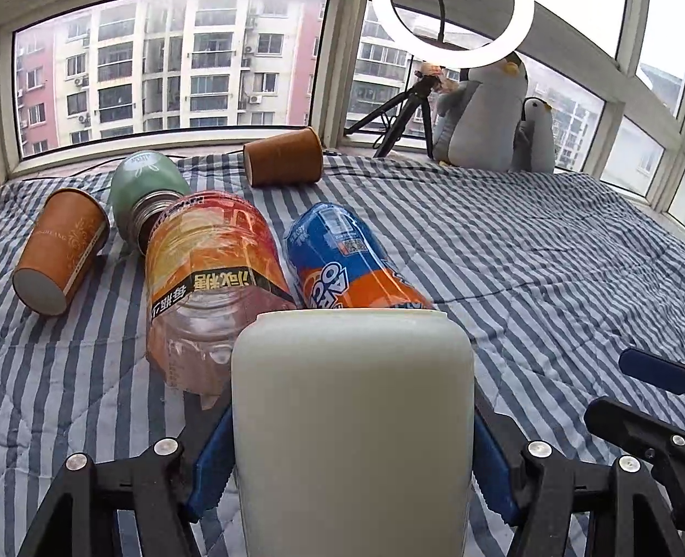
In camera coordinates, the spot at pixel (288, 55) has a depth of 524 millimetres.
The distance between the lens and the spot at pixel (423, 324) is 87 millimetres.
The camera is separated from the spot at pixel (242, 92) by 550 millimetres.
